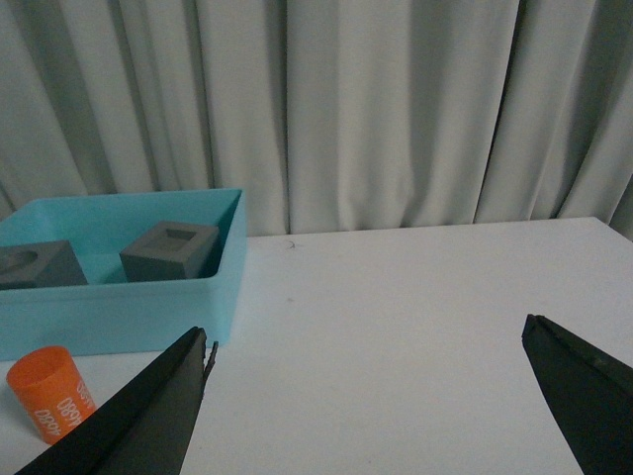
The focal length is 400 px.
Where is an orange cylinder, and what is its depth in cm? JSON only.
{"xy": [45, 380], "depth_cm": 32.7}
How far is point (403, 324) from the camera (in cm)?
49.4
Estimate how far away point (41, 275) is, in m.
0.45
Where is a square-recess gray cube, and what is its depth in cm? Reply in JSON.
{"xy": [174, 251], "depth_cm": 48.5}
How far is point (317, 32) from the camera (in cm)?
49.8
